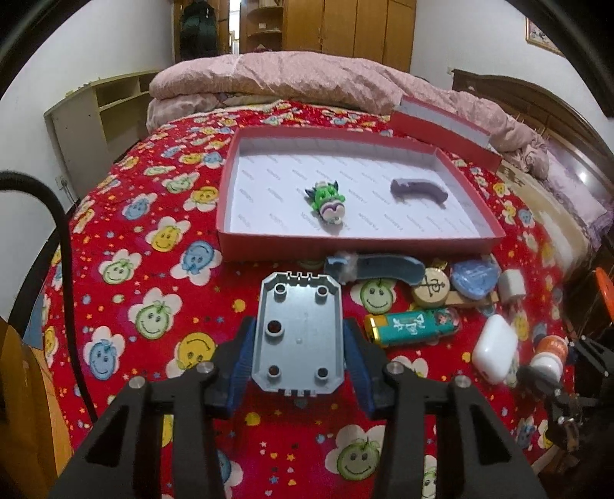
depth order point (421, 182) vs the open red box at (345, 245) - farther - Point (421, 182)
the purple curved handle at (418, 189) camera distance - 24.3 centimetres
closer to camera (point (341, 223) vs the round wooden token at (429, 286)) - The round wooden token at (429, 286)
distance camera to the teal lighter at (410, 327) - 14.0 centimetres
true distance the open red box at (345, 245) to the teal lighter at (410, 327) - 7.2 centimetres
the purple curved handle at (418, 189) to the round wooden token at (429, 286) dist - 14.2 centimetres
